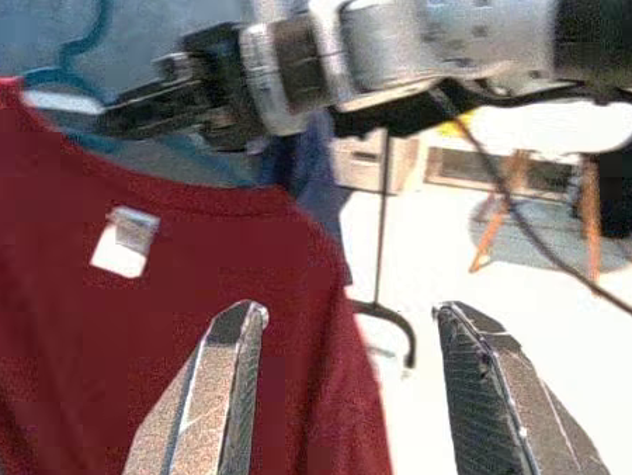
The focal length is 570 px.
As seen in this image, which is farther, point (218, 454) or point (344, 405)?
point (344, 405)

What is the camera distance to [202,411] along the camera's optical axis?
0.076 metres

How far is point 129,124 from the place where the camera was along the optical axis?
0.301 meters

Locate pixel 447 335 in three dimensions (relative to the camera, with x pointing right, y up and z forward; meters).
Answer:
(0.024, -0.018, 0.102)

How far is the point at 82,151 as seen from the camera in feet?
1.159

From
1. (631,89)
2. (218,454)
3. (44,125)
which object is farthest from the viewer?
(44,125)

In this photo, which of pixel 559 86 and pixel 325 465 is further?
pixel 325 465

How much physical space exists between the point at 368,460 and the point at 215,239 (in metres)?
0.216

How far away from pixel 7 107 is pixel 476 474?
1.194 ft

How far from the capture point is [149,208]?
0.359 metres

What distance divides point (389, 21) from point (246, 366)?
0.729 ft

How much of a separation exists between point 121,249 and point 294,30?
184 mm

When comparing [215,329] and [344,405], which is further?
[344,405]

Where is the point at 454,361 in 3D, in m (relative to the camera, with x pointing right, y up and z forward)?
(0.024, -0.021, 0.097)

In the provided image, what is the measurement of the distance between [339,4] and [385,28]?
2.8 cm

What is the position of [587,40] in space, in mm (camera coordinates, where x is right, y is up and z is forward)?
(106, 77, 221)

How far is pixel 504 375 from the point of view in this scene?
0.269 feet

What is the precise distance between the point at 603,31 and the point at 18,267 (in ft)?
1.214

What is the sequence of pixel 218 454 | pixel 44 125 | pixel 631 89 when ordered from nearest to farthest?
pixel 218 454 < pixel 631 89 < pixel 44 125

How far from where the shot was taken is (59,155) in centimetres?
35.6

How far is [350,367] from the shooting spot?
408 millimetres

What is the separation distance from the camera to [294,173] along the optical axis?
0.375m

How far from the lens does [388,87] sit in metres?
0.283
